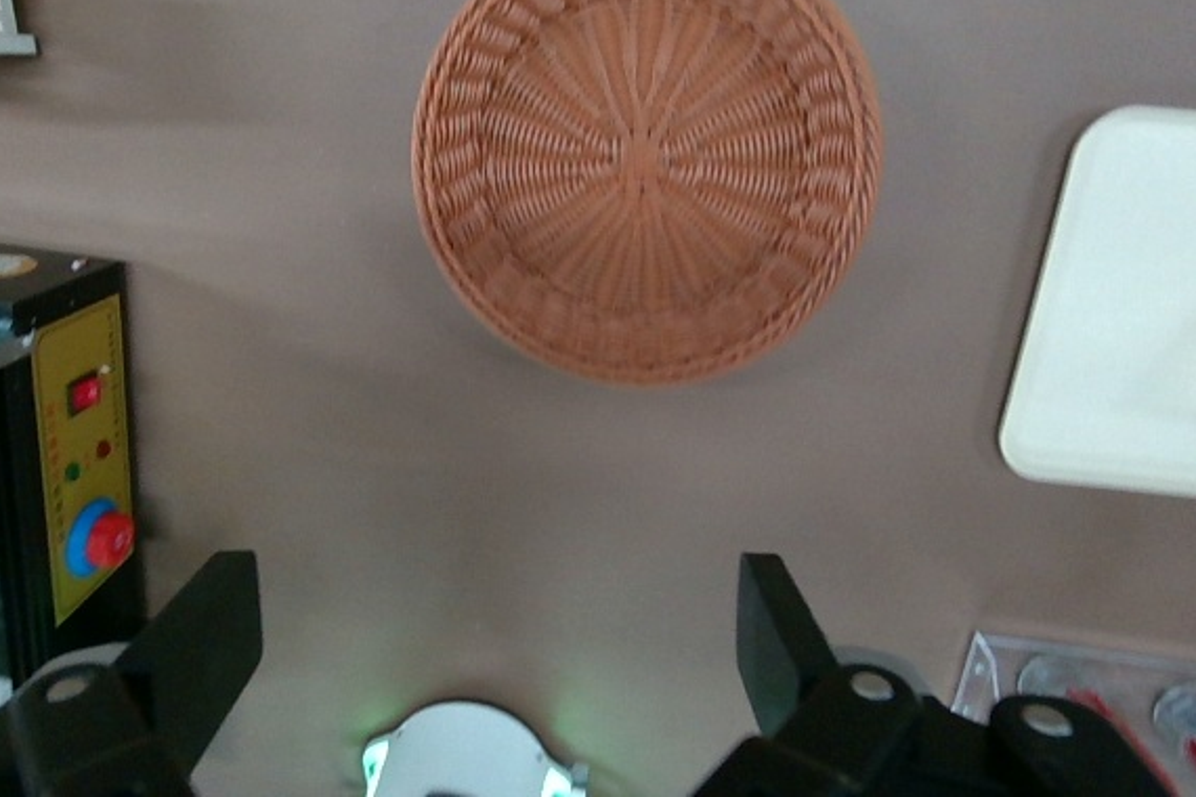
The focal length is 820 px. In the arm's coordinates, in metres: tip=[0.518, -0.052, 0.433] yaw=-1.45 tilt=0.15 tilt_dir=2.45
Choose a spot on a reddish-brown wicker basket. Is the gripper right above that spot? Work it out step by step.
Reddish-brown wicker basket: at (645, 147)
Going straight down, the gripper lands at: (608, 221)
Gap right in the picture ≈ 0.024 m
Gap up in the picture ≈ 0.050 m
Picture right, in the arm's axes = (cos(yaw), sin(yaw)) = (cos(-1.45), sin(-1.45)) = (0.121, -0.993)
Picture up, in the arm's axes = (-sin(yaw), cos(yaw)) = (0.993, 0.121)
Move = gap right × picture right + gap up × picture up = 0.024 × (0.121, -0.993) + 0.050 × (0.993, 0.121) = (0.053, -0.018) m
Target = tip + move = (0.518, -0.052) + (0.053, -0.018) = (0.571, -0.070) m
Distance to move = √(0.053² + (-0.018)²) = 0.056 m
Lined up (within 0.02 m)? 0.056 ≥ 0.02, so no
